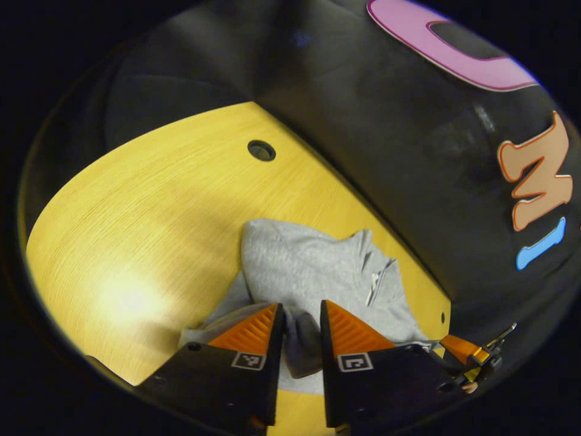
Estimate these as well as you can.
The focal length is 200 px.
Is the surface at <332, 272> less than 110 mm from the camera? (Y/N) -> N.
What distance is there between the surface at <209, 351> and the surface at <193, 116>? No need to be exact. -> 363 mm.
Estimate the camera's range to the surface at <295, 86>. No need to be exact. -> 264 mm.
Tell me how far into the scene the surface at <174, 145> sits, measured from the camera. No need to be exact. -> 225 mm.
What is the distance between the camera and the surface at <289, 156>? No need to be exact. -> 340 mm.
